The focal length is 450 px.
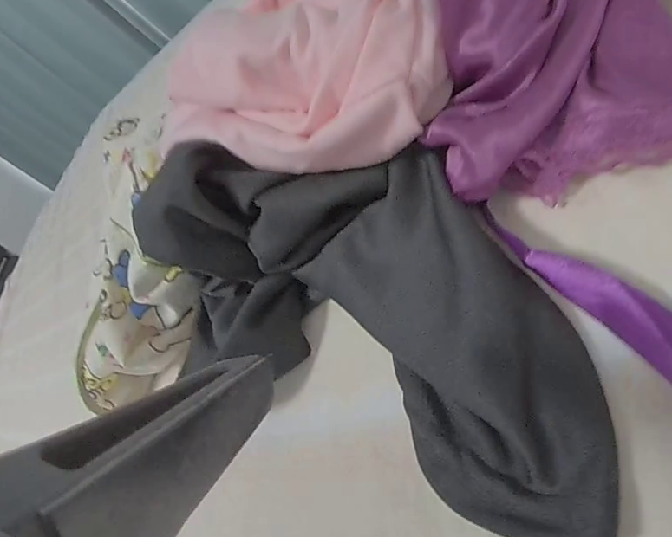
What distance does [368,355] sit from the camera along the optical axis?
0.195 meters

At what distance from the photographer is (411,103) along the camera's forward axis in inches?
6.20

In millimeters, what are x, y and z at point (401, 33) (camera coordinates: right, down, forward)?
(22, -87, 153)

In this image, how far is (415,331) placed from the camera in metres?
0.159

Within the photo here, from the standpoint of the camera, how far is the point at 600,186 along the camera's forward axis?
13.7 cm

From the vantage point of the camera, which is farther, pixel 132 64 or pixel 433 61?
pixel 132 64

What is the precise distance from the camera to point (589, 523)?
0.106 m

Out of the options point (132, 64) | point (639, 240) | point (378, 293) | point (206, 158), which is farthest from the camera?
point (132, 64)

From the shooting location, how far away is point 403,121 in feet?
0.528

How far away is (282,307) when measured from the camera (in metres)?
0.222

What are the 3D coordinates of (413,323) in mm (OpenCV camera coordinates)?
(26, 20, 160)

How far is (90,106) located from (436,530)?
237.4 centimetres

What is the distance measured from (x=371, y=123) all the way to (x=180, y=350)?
0.682ft

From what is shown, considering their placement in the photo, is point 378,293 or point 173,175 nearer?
point 378,293

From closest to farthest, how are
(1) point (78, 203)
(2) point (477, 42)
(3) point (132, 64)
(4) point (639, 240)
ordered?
(4) point (639, 240) < (2) point (477, 42) < (1) point (78, 203) < (3) point (132, 64)

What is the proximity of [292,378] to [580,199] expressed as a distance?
154 millimetres

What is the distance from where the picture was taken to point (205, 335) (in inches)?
10.92

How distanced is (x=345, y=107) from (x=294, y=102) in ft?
0.091

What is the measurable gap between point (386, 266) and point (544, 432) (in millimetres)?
84

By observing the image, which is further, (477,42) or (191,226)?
(191,226)

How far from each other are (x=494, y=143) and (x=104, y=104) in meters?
2.281

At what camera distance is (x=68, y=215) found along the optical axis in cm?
97.5

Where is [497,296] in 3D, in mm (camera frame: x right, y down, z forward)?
(51, 11, 141)
